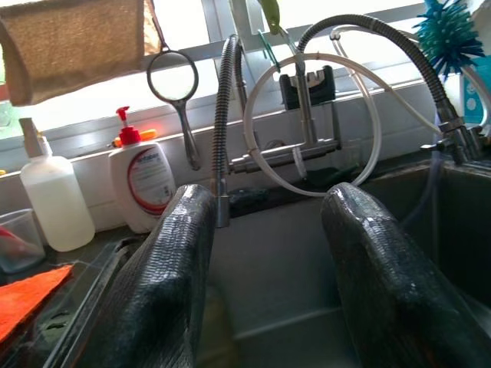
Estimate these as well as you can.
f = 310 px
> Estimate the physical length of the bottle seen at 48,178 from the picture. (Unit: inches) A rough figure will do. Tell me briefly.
8 inches.
